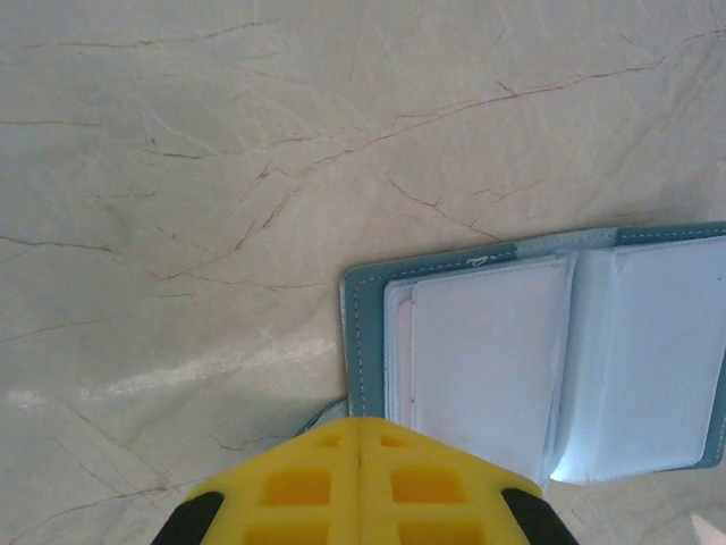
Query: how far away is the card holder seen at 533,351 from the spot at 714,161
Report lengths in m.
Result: The spot at 714,161 and the card holder seen at 533,351 are 0.108 m apart.
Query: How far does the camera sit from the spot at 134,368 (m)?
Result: Measured from the camera, the spot at 134,368 is 0.110 m away.
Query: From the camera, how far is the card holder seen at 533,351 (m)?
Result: The camera is separated from the card holder seen at 533,351 by 0.146 m.
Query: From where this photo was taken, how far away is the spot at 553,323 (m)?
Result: The estimated depth of the spot at 553,323 from the camera is 0.146 m.
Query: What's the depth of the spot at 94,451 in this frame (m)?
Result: The distance from the camera to the spot at 94,451 is 0.111 m.
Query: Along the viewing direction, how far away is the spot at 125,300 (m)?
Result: The depth of the spot at 125,300 is 0.104 m.
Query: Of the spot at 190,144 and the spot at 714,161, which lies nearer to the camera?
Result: Looking at the spot at 190,144 and the spot at 714,161, what sits nearer the lens is the spot at 190,144.
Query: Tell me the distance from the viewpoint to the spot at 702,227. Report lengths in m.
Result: Measured from the camera, the spot at 702,227 is 0.154 m away.
